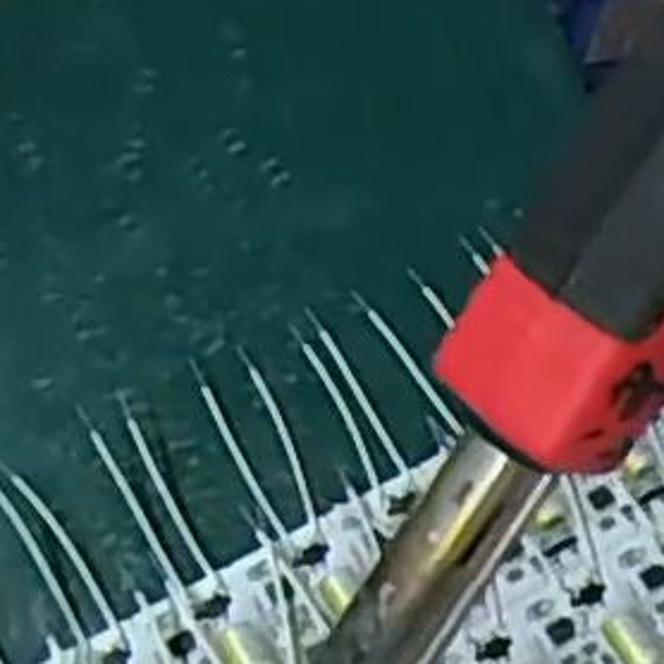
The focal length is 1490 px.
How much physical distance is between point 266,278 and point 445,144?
0.056m

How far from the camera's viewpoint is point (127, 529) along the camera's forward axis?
310 mm

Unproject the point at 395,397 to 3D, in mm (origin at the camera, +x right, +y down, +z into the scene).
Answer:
(14, 14, 322)

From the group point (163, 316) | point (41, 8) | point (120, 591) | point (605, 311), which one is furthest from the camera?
point (41, 8)

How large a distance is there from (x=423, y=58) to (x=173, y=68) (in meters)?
0.062

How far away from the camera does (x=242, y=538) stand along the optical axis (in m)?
0.308

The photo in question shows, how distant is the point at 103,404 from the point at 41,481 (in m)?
0.021

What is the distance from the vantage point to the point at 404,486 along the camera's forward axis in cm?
31.4

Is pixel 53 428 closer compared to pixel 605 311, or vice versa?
pixel 605 311

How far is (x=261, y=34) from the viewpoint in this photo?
0.370 m

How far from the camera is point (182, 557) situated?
307mm

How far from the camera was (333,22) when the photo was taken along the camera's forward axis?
0.370 meters

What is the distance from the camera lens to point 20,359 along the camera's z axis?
12.99 inches

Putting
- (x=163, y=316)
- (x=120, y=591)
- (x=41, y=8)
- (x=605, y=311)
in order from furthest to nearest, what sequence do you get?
(x=41, y=8) → (x=163, y=316) → (x=120, y=591) → (x=605, y=311)

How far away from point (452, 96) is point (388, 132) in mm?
19

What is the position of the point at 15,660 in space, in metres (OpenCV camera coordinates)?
(-0.063, 0.065, 0.297)

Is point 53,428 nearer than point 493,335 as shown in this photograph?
No

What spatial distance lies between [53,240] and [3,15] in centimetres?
6.7

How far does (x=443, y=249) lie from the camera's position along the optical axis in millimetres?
341

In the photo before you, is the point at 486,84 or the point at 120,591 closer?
the point at 120,591

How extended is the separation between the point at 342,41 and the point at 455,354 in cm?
16.4

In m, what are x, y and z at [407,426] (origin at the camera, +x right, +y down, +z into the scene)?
(0.016, 0.020, 0.319)

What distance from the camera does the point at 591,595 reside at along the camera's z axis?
0.996ft
